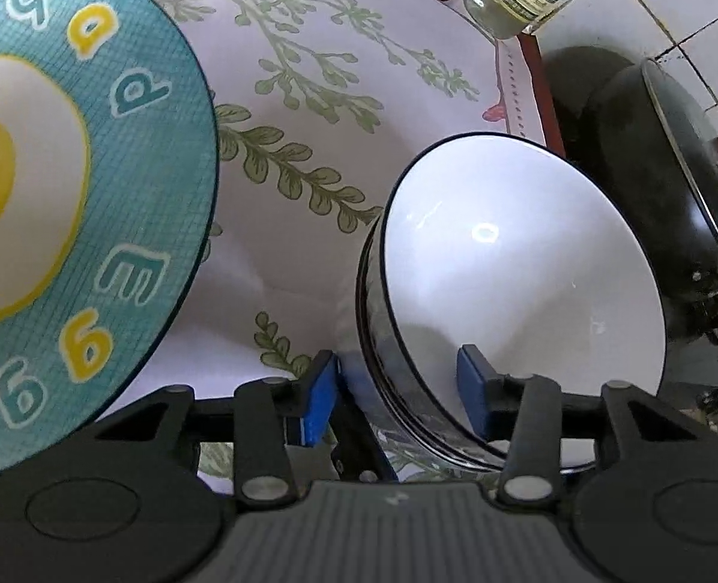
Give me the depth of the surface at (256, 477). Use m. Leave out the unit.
0.07

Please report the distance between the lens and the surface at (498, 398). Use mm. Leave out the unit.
108

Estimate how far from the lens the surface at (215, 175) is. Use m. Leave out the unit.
0.14

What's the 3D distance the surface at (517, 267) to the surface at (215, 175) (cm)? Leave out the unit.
13

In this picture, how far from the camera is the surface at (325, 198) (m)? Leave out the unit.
0.22

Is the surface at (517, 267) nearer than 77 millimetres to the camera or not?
no

